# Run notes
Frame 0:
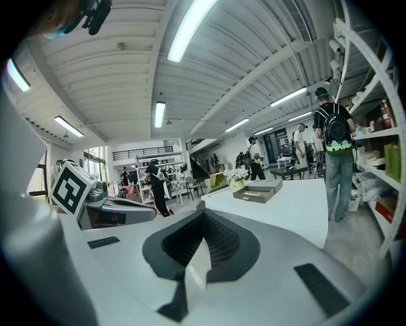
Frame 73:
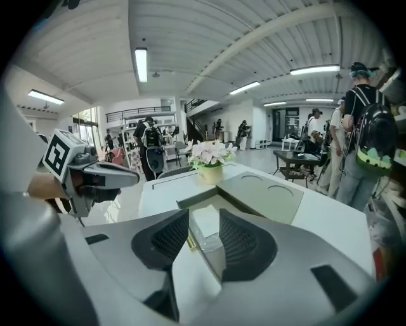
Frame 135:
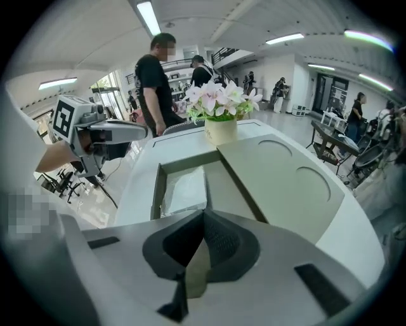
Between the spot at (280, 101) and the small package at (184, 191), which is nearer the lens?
the small package at (184, 191)
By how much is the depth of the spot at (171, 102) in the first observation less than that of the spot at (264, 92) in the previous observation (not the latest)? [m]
0.9 m
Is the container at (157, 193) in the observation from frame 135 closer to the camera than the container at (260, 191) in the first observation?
yep
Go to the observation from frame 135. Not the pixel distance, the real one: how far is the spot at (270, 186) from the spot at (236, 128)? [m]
0.2 m
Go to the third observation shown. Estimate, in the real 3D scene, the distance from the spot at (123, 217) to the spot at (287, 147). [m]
0.4 m
